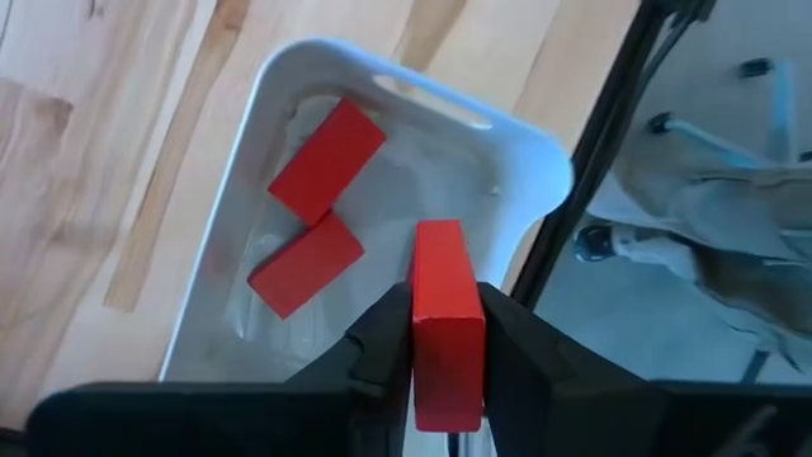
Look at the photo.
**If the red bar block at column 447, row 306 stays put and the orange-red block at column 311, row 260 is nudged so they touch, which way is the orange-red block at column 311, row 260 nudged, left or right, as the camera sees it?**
right

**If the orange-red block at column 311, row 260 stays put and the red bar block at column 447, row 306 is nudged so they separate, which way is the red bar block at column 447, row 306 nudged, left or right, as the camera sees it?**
right

